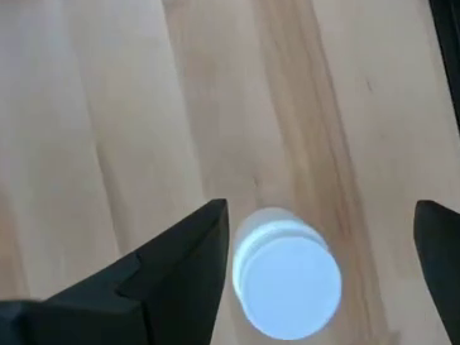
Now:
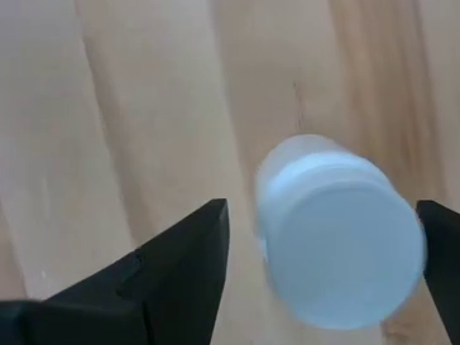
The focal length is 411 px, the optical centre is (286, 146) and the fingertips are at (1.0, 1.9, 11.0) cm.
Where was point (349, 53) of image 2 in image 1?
[292, 149]
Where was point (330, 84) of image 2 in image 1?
[279, 171]
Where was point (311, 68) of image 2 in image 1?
[265, 161]
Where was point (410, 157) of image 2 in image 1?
[342, 225]
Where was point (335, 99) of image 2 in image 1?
[284, 182]
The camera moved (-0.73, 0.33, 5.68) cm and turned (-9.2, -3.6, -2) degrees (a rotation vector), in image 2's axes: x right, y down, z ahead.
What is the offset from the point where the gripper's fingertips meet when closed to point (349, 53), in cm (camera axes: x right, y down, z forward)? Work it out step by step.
Match in image 1: (292, 149)
Lens distortion: small
Corrected for the turn = (292, 149) rotated by (9.2, 3.6, 2) degrees = (319, 83)
Shift in x = 319 - 349 = -30 px
Pixels from centre = 319 - 286 = 33 px
Depth = (focal length * move right - pixels from centre * move ahead) / shift = (411 * (-0.73) - 33 * 5.68) / (-30) = (-300.03 - 187.44) / (-30) = -487.47 / (-30) = 16.2 cm
Right of the camera = (x - centre x) * depth / focal length = (349 - 286) * 16.2 / 411 = 2.5 cm
Down from the camera = (y - centre y) * depth / focal length = (53 - 146) * 16.2 / 411 = -3.7 cm
From the fingertips = (right, down, depth) - fingertips = (2.5, -3.7, 16.2) - (1.0, 1.9, 11.0) = (1.5, -5.6, 5.2) cm
Between the fingers? no
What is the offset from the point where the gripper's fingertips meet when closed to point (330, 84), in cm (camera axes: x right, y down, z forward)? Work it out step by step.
Match in image 1: (279, 171)
Lens distortion: small
Corrected for the turn = (279, 171) rotated by (9.2, 3.6, 2) degrees = (305, 105)
Shift in x = 305 - 330 = -25 px
Pixels from centre = 305 - 286 = 19 px
Depth = (focal length * move right - pixels from centre * move ahead) / shift = (411 * (-0.73) - 19 * 5.68) / (-25) = (-300.03 - 107.92) / (-25) = -407.95 / (-25) = 16.3 cm
Right of the camera = (x - centre x) * depth / focal length = (330 - 286) * 16.3 / 411 = 1.7 cm
Down from the camera = (y - centre y) * depth / focal length = (84 - 146) * 16.3 / 411 = -2.5 cm
From the fingertips = (right, down, depth) - fingertips = (1.7, -2.5, 16.3) - (1.0, 1.9, 11.0) = (0.7, -4.4, 5.3) cm
Between the fingers? no
